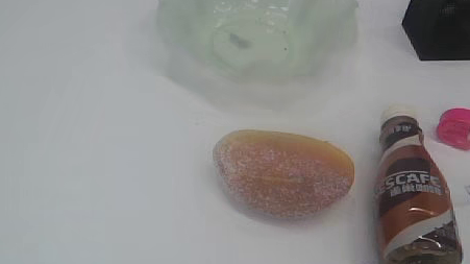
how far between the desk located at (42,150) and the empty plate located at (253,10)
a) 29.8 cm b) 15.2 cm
a)
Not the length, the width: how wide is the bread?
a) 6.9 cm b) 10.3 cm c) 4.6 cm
a)
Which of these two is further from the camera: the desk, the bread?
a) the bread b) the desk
b)
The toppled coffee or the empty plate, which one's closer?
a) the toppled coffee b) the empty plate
a)
